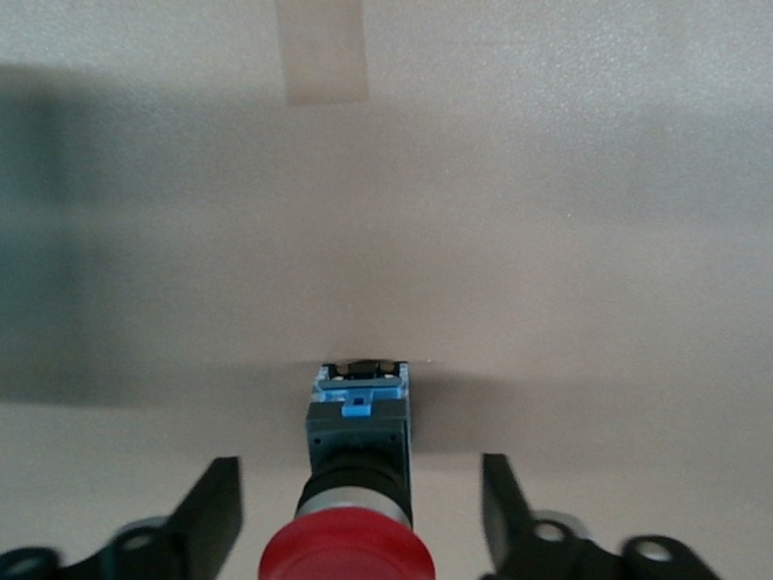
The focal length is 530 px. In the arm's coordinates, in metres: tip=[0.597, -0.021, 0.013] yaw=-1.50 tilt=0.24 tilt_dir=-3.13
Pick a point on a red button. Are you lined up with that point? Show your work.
Red button: at (348, 565)
Going straight down, the gripper lands at: (367, 430)
Error right in the image ~ 0.001 m
Error up in the image ~ 0.021 m, ignoring height (the point only appears below the landing spot because of the viewpoint)
Image right, in the arm's axes = (cos(yaw), sin(yaw)) = (cos(-1.50), sin(-1.50)) = (0.071, -0.997)
Image up, in the arm's axes = (-sin(yaw), cos(yaw)) = (0.997, 0.071)
Move = error right * image right + error up * image up = 0.001 * (0.071, -0.997) + 0.021 * (0.997, 0.071) = (0.021, 0.000) m
Goal = tip + move = (0.597, -0.021) + (0.021, 0.000) = (0.618, -0.021) m
Length of the move = sqrt(0.021**2 + 0.000**2) = 0.021 m
Lined up (within 0.02 m)? 0.021 >= 0.02, so no
